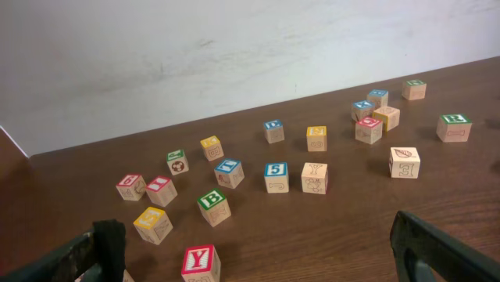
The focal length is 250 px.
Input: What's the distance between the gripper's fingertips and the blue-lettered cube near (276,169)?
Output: about 257 mm
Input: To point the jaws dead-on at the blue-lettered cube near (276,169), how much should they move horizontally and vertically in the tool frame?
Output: right by 37 mm, down by 116 mm
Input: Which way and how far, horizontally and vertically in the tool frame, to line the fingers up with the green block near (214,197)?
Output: left by 46 mm, down by 134 mm
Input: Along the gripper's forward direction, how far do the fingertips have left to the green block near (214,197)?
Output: about 190 mm
